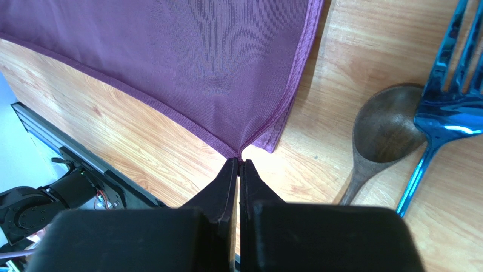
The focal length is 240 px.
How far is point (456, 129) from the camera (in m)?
0.097
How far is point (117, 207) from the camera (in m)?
0.466
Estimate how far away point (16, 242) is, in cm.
37.0
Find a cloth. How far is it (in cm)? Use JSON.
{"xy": [205, 57], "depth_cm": 17.3}
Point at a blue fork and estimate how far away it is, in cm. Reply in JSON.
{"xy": [448, 117], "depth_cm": 9.7}
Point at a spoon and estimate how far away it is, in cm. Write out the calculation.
Pixel: (388, 137)
Endpoints: (356, 117), (395, 163)
Apparent size = sqrt((395 - 356)^2 + (163 - 117)^2) = 60 px
True size: about 3.2 cm
Depth = focal length * true size / apparent size = 240 * 3.2 / 60 = 12.8 cm
